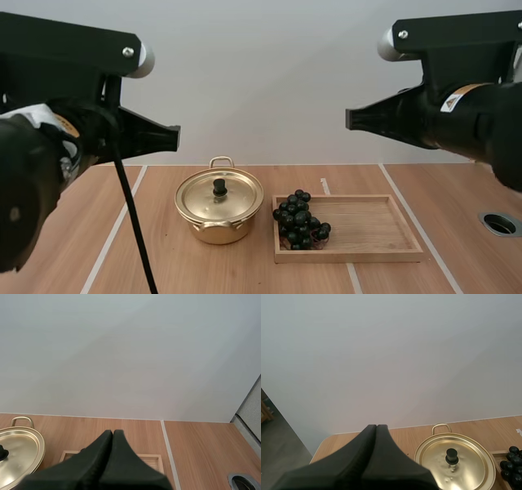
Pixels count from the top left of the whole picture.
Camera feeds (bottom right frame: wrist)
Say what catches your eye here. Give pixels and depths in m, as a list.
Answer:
- pot (465, 474): 0.325 m

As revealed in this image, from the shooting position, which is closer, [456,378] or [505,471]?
[505,471]

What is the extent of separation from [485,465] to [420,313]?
0.380 meters

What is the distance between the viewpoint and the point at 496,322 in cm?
39.4

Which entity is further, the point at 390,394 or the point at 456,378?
the point at 390,394

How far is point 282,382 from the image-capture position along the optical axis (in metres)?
0.509

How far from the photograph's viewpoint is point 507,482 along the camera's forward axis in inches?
13.38

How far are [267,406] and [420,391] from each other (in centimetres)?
247.8

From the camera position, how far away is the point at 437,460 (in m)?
0.363

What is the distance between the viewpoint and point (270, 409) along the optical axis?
89.97 inches

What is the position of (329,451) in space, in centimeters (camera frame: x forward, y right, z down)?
(54.4, -22.3, 20.8)

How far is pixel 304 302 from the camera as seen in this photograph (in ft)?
1.282

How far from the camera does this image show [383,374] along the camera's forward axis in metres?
0.482

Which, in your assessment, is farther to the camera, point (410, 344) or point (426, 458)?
point (410, 344)

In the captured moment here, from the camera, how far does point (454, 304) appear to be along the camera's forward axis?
379 millimetres

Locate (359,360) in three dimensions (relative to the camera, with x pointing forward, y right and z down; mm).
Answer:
(462, -102, -90)

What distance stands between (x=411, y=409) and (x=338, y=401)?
0.817 ft

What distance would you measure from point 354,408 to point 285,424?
79.15 inches
